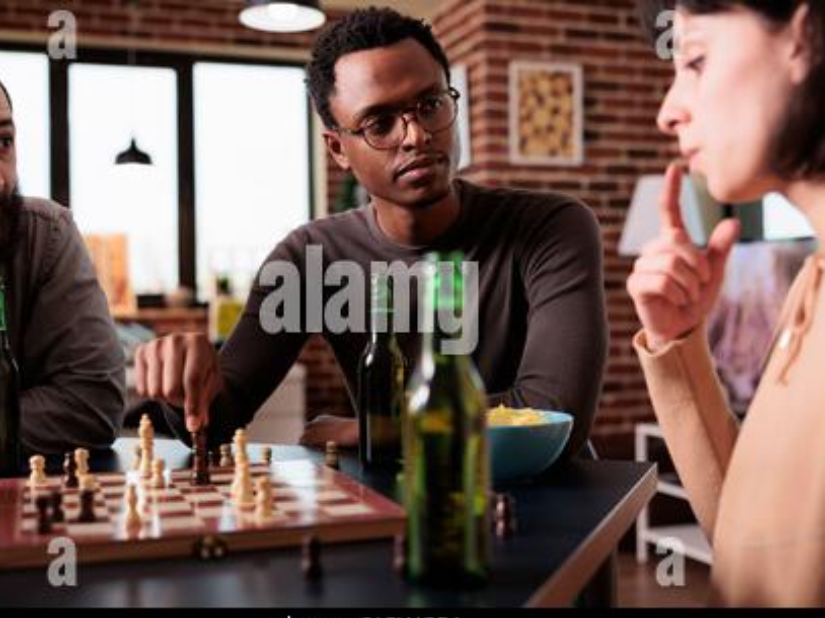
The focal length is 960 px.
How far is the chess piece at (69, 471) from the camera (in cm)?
118.0
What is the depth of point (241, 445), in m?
1.25
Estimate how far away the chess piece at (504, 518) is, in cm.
92.9
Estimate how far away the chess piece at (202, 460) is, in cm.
115.3
